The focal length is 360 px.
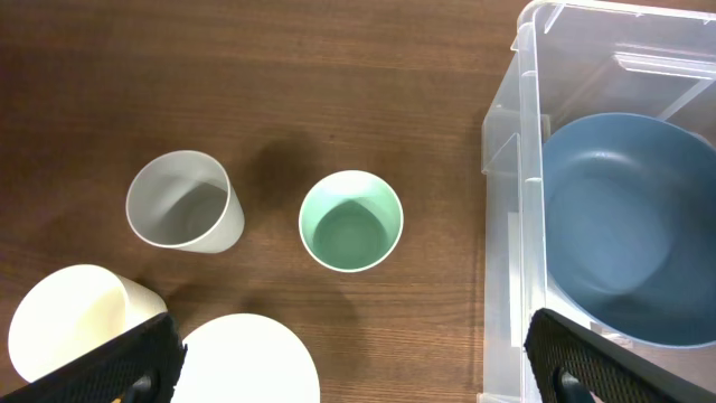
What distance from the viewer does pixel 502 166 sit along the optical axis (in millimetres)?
311

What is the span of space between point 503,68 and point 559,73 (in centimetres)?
10.4

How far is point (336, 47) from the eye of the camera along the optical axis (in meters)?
0.425

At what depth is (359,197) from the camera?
321 millimetres

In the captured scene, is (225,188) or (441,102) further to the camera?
(441,102)

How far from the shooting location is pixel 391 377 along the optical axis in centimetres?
31.3

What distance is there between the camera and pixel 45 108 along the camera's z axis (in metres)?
0.391

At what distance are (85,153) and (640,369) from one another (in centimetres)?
46.3

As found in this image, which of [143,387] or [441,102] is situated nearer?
[143,387]

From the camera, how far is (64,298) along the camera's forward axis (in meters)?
0.271

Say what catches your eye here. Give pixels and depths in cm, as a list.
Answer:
- white bowl (241, 361): 30.6 cm
- blue bowl (627, 225): 35.7 cm
- green cup (349, 219): 34.9 cm
- white cup (181, 202): 33.2 cm
- cream bowl (67, 329): 28.0 cm

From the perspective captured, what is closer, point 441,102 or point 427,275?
point 427,275

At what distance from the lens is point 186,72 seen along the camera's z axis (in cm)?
41.0

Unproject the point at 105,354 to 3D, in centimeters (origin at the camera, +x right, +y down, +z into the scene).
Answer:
(-4.9, 2.9, 7.0)

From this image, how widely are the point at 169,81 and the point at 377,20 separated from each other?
252mm

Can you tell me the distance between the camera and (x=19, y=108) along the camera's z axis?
1.279 ft

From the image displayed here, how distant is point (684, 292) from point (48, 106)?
2.161ft

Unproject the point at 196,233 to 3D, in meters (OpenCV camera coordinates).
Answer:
(-0.155, 0.029, 0.344)
